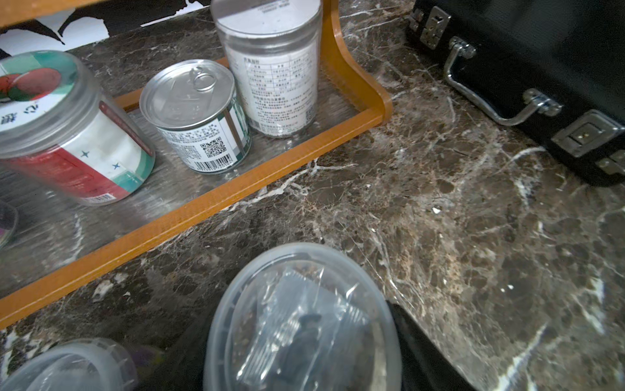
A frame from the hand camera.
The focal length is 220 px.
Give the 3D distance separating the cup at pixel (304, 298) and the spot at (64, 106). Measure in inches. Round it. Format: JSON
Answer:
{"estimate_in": 7}
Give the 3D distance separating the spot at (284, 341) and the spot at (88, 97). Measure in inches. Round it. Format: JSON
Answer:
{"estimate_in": 8}
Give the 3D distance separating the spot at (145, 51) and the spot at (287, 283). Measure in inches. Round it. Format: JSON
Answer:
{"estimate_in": 16}
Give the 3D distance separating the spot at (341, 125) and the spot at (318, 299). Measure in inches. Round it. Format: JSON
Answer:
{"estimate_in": 7}
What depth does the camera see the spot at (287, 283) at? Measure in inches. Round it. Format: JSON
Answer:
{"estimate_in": 3}
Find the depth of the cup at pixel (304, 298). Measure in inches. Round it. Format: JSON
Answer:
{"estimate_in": 3}
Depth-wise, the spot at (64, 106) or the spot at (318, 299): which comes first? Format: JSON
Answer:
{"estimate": "spot at (318, 299)"}
